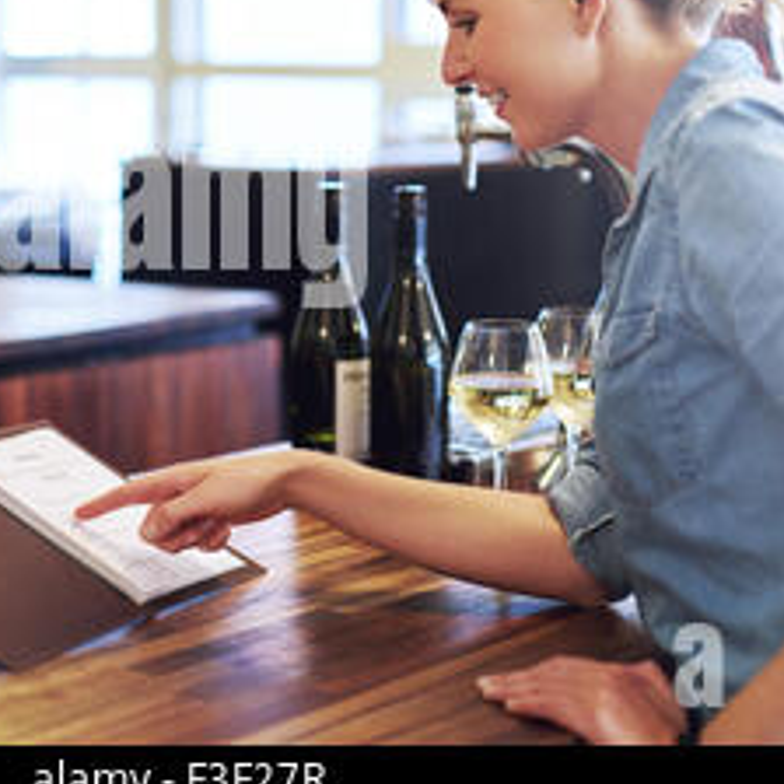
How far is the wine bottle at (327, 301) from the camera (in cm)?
208.4
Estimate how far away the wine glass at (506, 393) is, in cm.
176.0
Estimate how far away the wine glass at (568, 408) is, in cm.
183.8
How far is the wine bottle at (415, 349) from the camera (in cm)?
199.2
